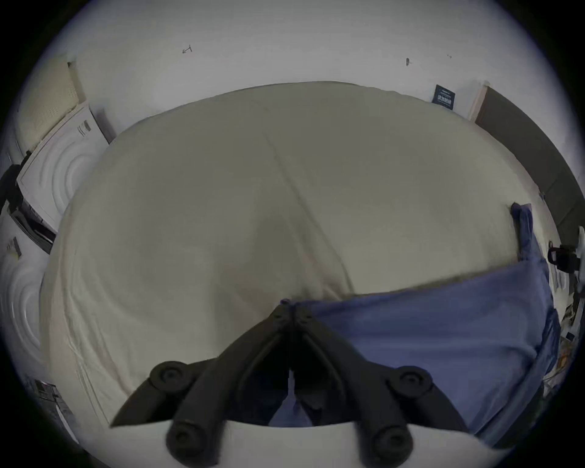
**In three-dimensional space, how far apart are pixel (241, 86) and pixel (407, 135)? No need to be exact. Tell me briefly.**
approx 71 cm

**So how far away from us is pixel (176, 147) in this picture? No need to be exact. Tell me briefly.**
Close to 26 cm.

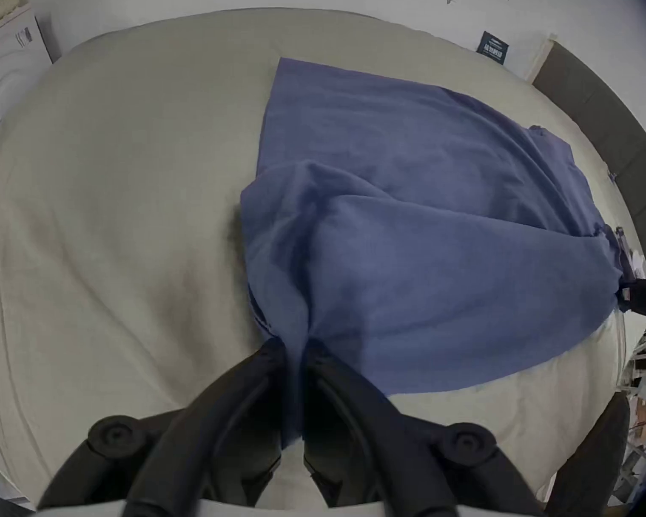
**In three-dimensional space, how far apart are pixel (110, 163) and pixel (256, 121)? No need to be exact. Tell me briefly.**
approx 14 cm

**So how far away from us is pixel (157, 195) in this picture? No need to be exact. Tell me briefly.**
Close to 15 cm.

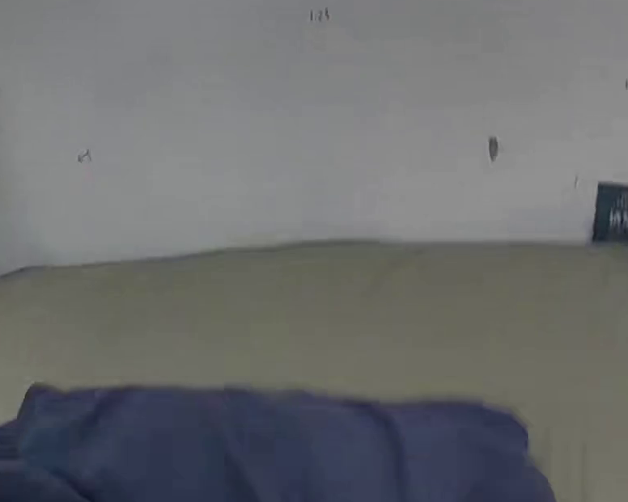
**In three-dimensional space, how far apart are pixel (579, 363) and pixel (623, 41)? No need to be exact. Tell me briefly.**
approx 70 cm

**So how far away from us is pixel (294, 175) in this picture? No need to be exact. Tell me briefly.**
Close to 101 cm.

